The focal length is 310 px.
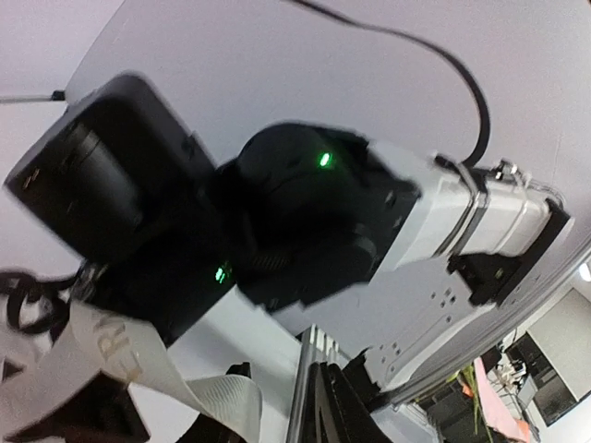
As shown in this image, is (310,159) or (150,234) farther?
(310,159)

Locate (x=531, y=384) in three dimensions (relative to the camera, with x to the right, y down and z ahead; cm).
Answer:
(199.0, 137.7, 177.1)

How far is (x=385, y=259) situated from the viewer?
0.502ft

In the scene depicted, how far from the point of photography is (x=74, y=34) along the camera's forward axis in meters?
0.442

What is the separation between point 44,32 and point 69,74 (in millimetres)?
155

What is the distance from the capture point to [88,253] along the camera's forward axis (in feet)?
0.343

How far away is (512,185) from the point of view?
0.694ft

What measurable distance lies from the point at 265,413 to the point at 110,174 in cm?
42.2

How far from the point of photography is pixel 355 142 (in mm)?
169

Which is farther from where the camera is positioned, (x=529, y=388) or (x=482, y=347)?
(x=529, y=388)

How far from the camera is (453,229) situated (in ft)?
0.550

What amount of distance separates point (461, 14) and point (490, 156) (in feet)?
0.855

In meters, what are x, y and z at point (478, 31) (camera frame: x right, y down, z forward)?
(0.335, -0.322, 0.416)

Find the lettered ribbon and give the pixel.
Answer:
(139, 365)

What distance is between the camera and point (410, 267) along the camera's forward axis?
566 mm

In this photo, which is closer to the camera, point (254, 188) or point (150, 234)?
point (150, 234)

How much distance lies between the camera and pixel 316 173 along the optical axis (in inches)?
5.04

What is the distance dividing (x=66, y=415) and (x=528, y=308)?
76.7 cm
